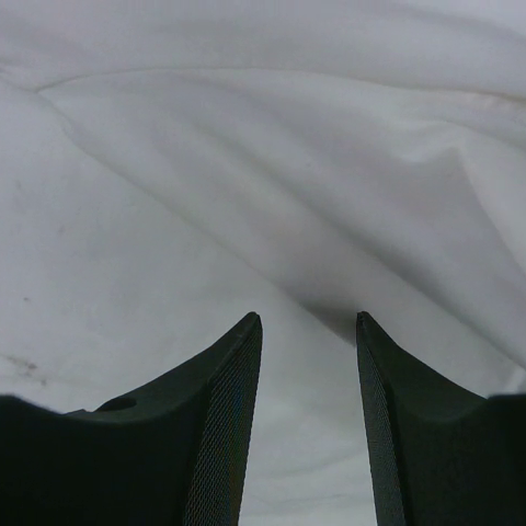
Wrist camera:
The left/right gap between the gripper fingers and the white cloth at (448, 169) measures 5 centimetres to the right.
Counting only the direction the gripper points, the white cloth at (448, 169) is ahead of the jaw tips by 4 centimetres.
